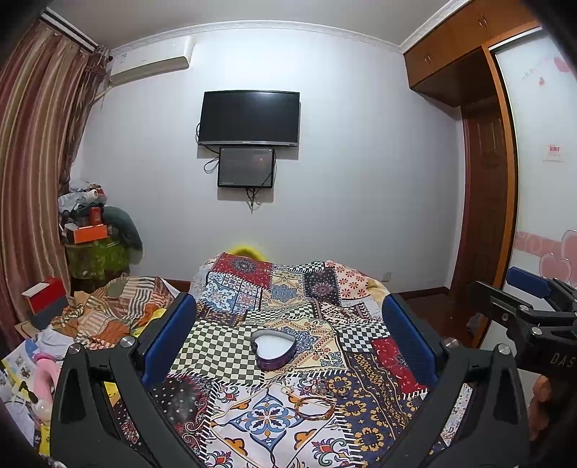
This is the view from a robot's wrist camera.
Question: Suppose the image were accidentally flipped left-to-right. On which side of centre would the striped cloth seen at (119, 310) then be, left or right?
Answer: Right.

Question: Relative to the striped cloth seen at (119, 310), is steering to the right a move toward or away from it?
Answer: Away from.

